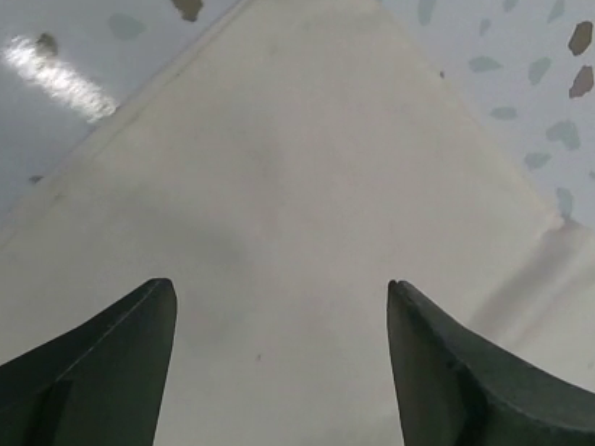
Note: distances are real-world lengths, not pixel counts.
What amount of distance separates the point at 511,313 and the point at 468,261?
3.8 centimetres

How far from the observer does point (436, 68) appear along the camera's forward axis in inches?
10.33

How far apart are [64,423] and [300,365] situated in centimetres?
17.9

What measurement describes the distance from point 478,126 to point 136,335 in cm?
21.0

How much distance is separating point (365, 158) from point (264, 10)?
3.07 inches

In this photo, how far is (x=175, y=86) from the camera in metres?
0.229

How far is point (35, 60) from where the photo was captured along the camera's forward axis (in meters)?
0.213

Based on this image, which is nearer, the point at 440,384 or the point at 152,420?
the point at 440,384

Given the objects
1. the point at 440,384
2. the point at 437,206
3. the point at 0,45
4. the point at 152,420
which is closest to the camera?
the point at 440,384

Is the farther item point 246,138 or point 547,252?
point 547,252

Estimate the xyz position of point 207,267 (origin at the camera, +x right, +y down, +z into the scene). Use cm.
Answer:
(-3.7, 1.8, 23.8)

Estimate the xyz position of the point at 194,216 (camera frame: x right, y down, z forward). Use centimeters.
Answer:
(-4.2, -0.3, 23.5)

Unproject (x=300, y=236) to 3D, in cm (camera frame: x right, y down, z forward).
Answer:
(0.1, 0.6, 24.9)

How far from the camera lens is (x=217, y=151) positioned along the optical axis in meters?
0.236

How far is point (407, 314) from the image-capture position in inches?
4.76

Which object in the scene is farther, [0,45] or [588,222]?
[588,222]

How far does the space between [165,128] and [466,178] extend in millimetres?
143

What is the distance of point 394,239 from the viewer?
0.862 ft

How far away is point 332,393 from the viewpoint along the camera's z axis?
0.849 feet

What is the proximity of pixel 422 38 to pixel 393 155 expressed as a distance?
57 mm

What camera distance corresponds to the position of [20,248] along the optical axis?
217mm

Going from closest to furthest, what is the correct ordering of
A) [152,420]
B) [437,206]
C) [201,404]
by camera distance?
[152,420] < [201,404] < [437,206]

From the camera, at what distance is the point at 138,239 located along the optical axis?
9.03 inches
